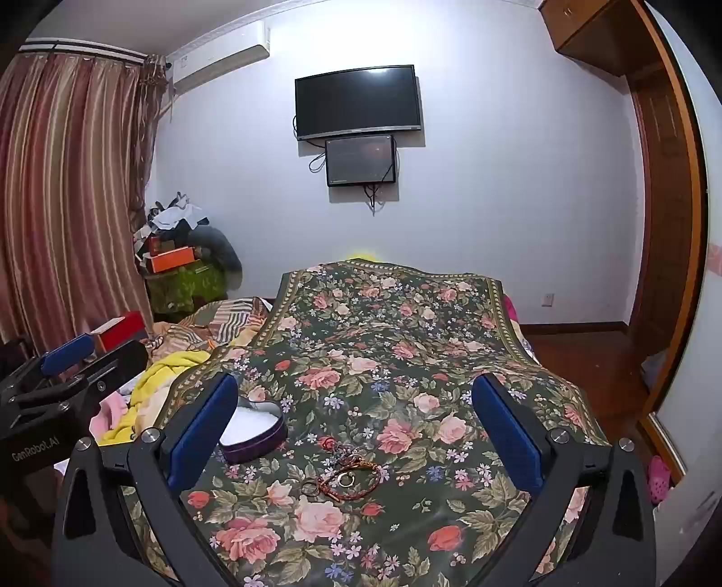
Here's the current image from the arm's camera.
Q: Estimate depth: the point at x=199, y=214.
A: Somewhere near 1609 mm.
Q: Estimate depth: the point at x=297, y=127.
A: Somewhere near 1441 mm.
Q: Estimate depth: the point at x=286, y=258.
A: Somewhere near 1806 mm.
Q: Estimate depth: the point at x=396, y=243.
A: Somewhere near 1639 mm.
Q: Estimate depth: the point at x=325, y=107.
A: Somewhere near 1367 mm.
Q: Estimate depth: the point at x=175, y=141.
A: Somewhere near 1642 mm.
